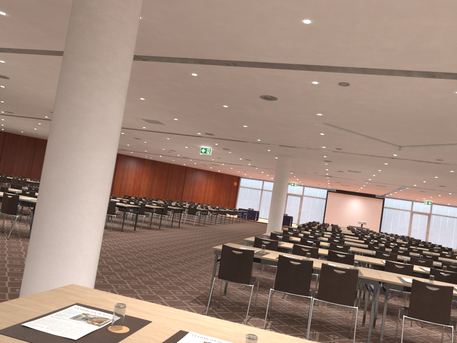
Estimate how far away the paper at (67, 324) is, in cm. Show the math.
Edges: (21, 324), (112, 315)
Actual size ≈ 44.5 cm
Size in the image = √((112 − 21)² + (324 − 315)²) = 91 px
Focal length ≈ 400 px
Distance = focal length × actual size ÷ size in the image = 400 × 44.5 ÷ 91 = 195.6 cm
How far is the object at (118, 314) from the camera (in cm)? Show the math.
Edges: (121, 303), (117, 326)
Actual size ≈ 11.2 cm
Size in the image = √((121 − 117)² + (326 − 303)²) = 23 px
Distance = focal length × actual size ÷ size in the image = 400 × 11.2 ÷ 23 = 194.8 cm
